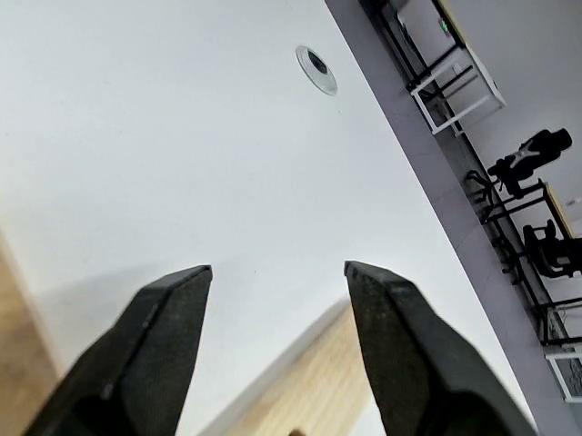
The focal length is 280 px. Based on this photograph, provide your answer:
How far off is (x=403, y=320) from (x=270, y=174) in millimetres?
148

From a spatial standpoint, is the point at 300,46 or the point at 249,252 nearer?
the point at 249,252

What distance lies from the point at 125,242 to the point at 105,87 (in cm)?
8.3

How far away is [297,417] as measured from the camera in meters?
0.124

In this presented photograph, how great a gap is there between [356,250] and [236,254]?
0.107m

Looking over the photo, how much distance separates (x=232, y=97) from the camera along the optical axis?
0.191 m

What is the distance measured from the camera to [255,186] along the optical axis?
179mm

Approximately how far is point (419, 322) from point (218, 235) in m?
0.112

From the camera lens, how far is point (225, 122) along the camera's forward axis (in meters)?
0.181

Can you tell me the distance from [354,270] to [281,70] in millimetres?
217

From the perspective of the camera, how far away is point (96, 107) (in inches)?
5.22

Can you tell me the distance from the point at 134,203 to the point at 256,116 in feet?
0.375

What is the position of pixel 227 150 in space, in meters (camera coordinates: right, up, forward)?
(-0.039, 0.054, 0.174)

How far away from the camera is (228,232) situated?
0.153m

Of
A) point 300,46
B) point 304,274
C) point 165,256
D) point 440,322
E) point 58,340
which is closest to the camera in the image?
point 440,322

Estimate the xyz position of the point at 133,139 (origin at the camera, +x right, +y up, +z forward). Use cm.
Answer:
(-7.8, 4.8, 13.8)

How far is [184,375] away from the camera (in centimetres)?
7.8

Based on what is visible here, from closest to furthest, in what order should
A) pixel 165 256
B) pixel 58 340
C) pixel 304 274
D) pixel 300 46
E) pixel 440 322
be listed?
1. pixel 440 322
2. pixel 58 340
3. pixel 165 256
4. pixel 304 274
5. pixel 300 46

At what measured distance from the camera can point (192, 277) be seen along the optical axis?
8.6 cm

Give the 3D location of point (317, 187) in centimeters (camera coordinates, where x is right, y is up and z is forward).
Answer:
(2.2, 3.9, 21.8)

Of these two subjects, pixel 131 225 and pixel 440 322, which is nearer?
pixel 440 322

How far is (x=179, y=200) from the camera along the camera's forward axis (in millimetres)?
141

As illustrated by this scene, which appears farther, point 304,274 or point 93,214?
point 304,274
